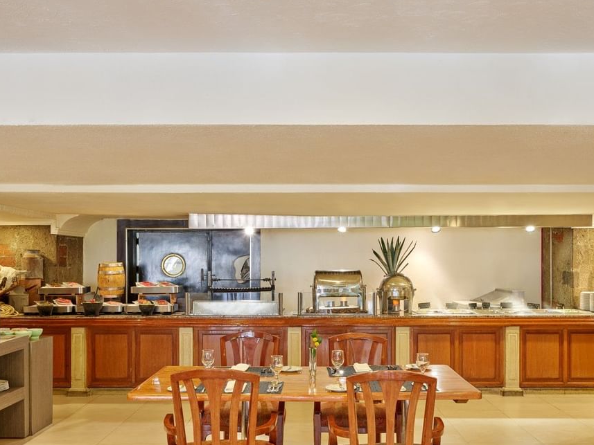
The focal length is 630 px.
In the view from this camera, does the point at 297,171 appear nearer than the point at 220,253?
Yes

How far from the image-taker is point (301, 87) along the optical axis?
10.7ft

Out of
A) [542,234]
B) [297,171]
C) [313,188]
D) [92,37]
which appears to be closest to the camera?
[92,37]

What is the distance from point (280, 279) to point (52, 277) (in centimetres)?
350

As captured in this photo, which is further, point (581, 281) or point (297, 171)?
point (581, 281)

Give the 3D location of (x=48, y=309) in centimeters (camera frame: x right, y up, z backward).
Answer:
(-310, -110, -795)

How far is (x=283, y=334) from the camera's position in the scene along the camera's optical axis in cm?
774

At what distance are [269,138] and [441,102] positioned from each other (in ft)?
3.32

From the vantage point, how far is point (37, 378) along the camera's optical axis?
610 cm

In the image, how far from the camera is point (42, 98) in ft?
11.0

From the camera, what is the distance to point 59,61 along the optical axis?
3336 millimetres

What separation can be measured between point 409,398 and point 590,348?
5.31 meters

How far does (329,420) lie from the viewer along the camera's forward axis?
163 inches

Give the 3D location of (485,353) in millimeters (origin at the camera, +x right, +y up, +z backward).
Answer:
(2350, -1633, -7638)

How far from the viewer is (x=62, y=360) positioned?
7838 millimetres

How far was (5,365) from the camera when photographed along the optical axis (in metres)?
5.92

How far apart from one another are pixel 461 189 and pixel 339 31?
3354 mm

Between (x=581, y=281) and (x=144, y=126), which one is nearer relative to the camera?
(x=144, y=126)

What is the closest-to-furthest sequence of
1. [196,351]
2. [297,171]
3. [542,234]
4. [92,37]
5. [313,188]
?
[92,37] → [297,171] → [313,188] → [196,351] → [542,234]

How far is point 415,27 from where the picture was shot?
2865mm

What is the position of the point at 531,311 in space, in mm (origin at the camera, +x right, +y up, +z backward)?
(3208, -1212, -8381)

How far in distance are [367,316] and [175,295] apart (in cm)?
376

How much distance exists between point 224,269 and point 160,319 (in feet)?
9.27
